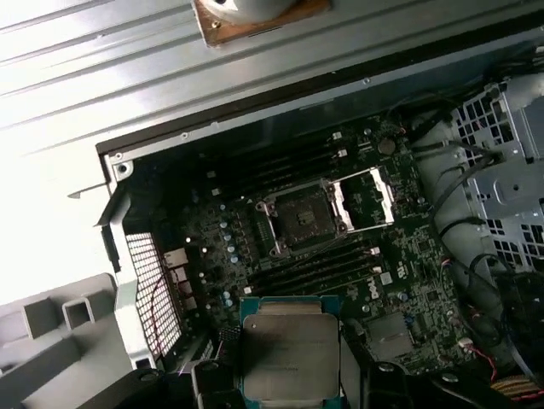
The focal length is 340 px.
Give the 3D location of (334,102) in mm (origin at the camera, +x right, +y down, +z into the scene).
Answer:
(56, -91, 306)

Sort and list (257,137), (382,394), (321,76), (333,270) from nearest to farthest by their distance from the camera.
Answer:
(382,394) < (321,76) < (257,137) < (333,270)

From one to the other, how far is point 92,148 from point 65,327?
0.897ft

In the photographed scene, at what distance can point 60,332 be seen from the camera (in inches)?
15.71

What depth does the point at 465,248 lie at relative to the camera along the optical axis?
40.4 centimetres

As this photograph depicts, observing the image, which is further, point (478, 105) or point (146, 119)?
point (146, 119)

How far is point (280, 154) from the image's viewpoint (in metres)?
0.392

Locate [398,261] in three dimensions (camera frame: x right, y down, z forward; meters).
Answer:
(0.147, 0.066, 0.391)

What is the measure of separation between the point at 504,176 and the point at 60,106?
500 millimetres

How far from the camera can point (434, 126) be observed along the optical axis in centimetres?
41.2

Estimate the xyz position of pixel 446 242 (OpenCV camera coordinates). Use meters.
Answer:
(0.209, 0.046, 0.404)

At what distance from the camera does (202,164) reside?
38.0 centimetres

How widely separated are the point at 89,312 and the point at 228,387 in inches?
12.99

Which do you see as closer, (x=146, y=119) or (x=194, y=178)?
(x=194, y=178)

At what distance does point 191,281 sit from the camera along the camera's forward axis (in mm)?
378

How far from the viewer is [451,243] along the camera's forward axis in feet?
1.326

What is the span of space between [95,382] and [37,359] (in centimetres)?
8.5

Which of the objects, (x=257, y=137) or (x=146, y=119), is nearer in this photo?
(x=257, y=137)

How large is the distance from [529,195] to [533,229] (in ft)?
0.135

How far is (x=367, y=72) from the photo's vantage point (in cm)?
24.6

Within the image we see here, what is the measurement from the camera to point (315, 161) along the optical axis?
392 mm

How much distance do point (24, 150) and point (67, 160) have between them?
9.31 inches

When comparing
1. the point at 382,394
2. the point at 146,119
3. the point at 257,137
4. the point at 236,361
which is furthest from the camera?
the point at 146,119
